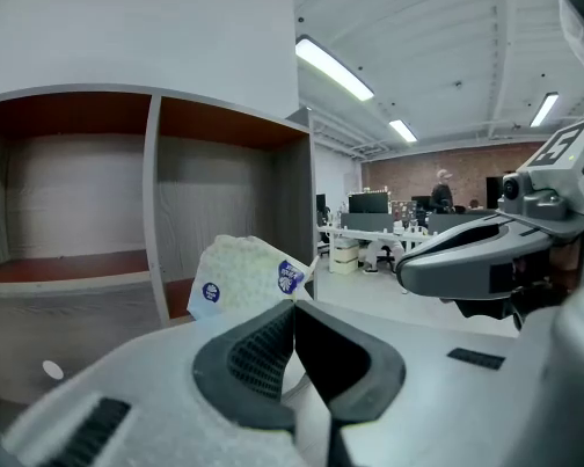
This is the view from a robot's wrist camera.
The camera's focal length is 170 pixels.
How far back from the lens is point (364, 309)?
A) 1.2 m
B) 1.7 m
B

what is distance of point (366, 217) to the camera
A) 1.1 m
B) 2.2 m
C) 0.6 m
B

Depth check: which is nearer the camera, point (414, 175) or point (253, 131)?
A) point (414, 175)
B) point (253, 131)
B

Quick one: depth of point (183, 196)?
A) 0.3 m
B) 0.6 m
A

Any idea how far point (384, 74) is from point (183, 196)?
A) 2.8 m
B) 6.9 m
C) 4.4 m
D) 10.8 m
A

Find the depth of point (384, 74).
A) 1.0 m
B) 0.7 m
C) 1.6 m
C

